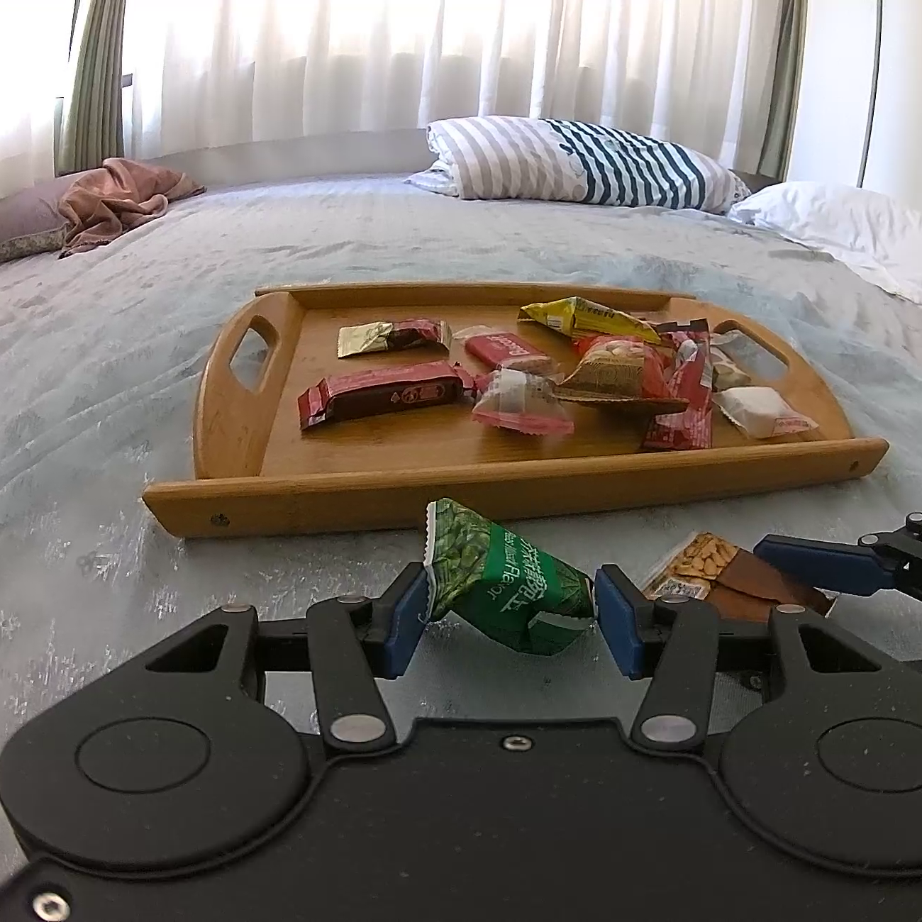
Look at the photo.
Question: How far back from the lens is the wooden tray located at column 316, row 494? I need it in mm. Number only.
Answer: 185

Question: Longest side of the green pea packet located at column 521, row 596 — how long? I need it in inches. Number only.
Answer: 1.9

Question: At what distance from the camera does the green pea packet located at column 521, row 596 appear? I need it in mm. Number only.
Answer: 135

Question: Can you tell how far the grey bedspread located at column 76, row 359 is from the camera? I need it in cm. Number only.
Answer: 29.3

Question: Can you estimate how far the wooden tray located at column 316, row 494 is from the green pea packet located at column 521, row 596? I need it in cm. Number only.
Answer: 9.3

